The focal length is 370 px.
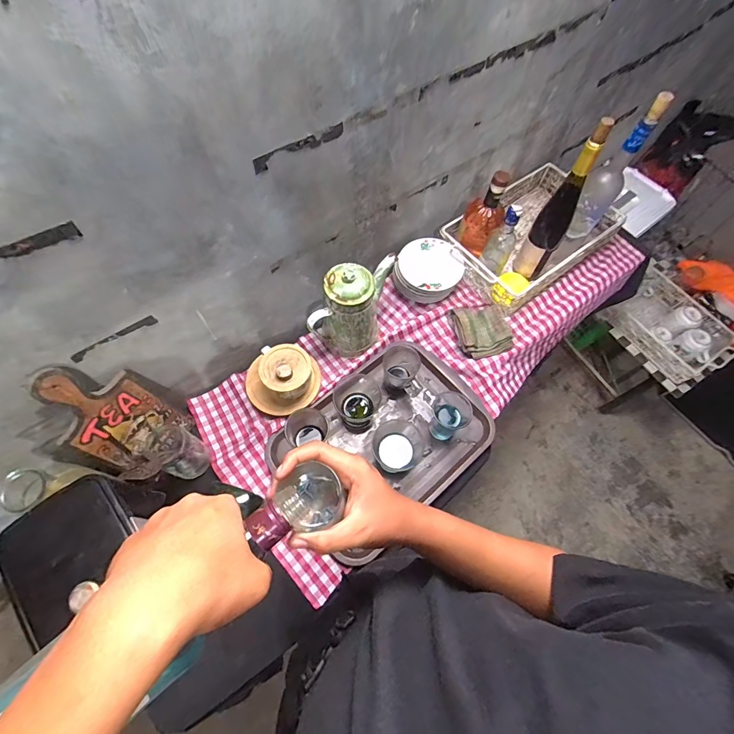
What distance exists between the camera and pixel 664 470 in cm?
152.6

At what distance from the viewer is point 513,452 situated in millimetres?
1504

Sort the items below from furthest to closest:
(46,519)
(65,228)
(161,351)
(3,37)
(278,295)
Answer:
(278,295)
(161,351)
(46,519)
(65,228)
(3,37)

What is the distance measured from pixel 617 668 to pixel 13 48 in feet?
1.98

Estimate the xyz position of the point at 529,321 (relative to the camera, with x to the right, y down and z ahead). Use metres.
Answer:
(0.386, -0.108, 0.867)

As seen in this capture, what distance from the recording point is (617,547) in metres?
1.38

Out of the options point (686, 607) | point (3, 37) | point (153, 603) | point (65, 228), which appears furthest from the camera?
point (65, 228)

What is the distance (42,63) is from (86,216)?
144mm

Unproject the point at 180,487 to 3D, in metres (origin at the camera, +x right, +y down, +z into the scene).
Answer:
(-0.357, 0.230, 0.699)

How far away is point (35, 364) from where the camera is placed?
50.6 cm

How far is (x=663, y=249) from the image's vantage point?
1.46m

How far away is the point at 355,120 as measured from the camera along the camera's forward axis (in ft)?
1.78

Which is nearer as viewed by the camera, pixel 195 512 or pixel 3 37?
pixel 195 512

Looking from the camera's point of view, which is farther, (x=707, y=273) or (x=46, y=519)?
(x=707, y=273)

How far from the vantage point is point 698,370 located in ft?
3.98

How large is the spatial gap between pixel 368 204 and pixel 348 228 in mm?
58

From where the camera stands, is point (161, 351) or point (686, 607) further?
point (161, 351)

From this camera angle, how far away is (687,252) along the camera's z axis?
140.5cm

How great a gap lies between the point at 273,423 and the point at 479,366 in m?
0.46

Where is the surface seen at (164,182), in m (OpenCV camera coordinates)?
(-0.241, -0.219, 0.435)

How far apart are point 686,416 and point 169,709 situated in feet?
6.65

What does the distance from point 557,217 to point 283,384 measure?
2.152 ft

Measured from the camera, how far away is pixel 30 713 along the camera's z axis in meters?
0.16
